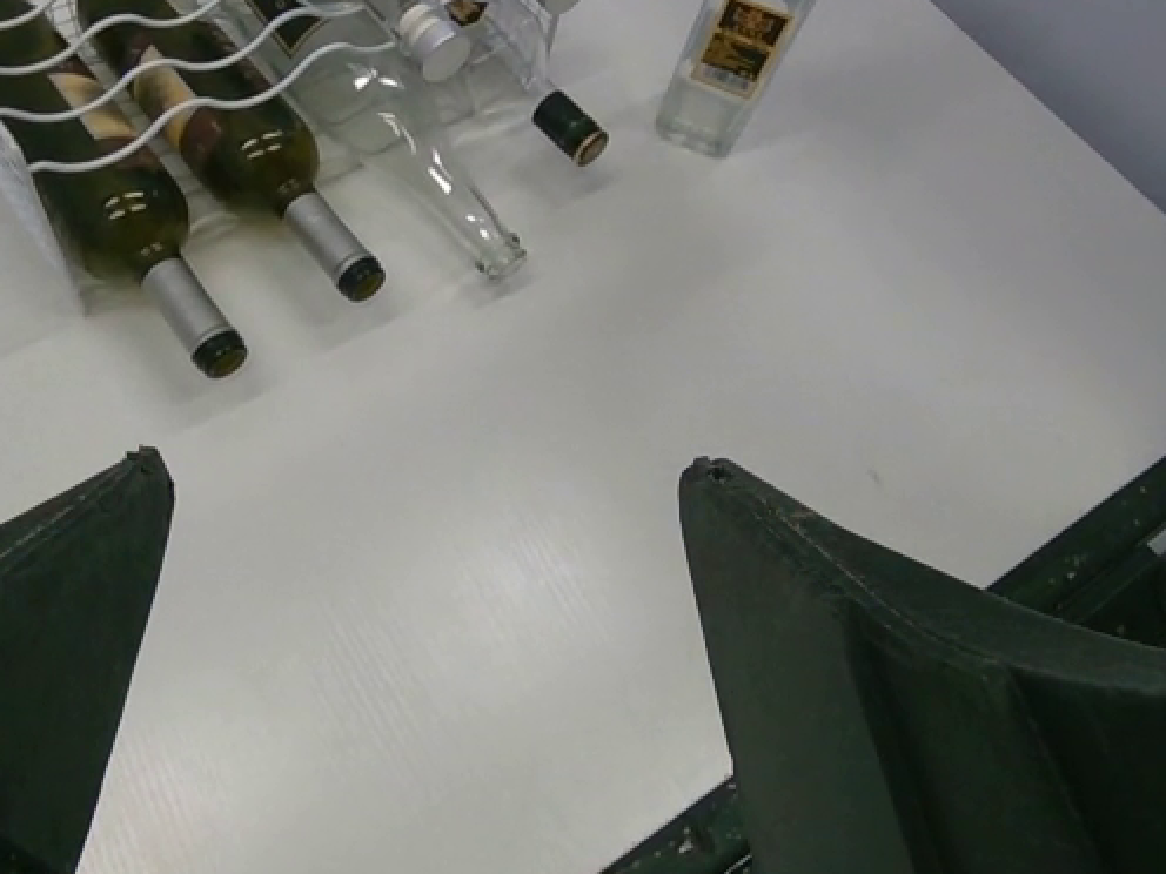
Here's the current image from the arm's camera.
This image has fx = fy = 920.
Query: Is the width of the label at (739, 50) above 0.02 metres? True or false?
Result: True
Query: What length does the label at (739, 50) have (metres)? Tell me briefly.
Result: close to 0.062 metres
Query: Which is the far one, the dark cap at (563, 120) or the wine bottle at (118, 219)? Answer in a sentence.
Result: That's the dark cap.
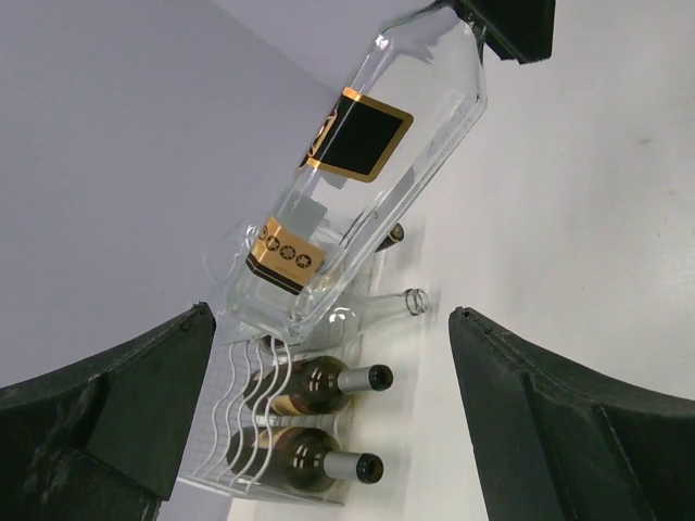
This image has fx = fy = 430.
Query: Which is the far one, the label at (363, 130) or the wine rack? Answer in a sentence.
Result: That's the wine rack.
